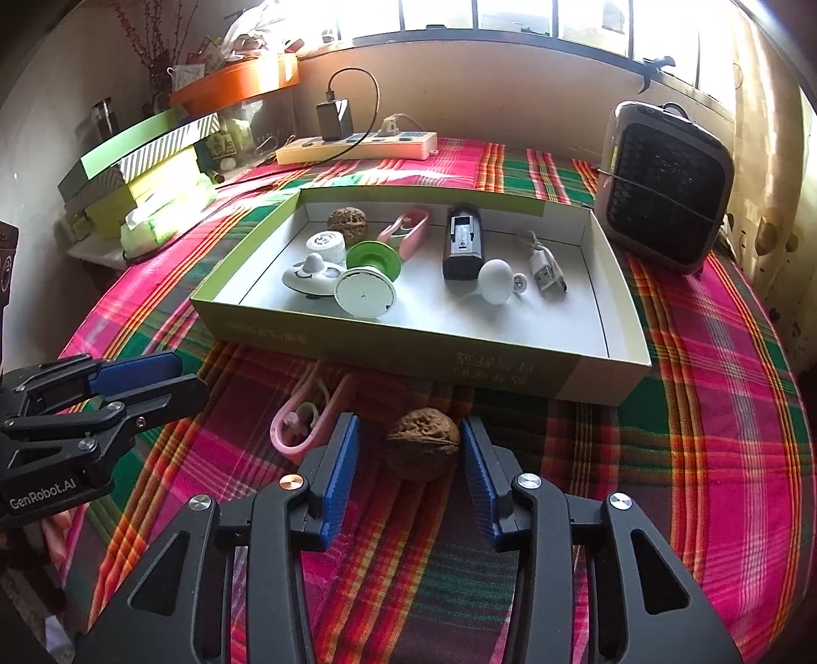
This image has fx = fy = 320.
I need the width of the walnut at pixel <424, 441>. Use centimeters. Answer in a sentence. To fit around the walnut at pixel <424, 441>, the fingers should spread 2.6 cm.
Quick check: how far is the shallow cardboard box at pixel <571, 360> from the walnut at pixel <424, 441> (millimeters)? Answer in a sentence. The distance from the shallow cardboard box at pixel <571, 360> to the walnut at pixel <424, 441> is 67 mm.
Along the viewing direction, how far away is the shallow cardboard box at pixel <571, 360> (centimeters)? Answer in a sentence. Measured from the camera, the shallow cardboard box at pixel <571, 360> is 11.5 cm away.
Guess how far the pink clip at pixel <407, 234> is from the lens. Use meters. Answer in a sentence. The pink clip at pixel <407, 234> is at a depth of 0.216 m.
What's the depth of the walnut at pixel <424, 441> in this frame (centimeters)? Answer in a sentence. The walnut at pixel <424, 441> is at a depth of 10.3 cm.
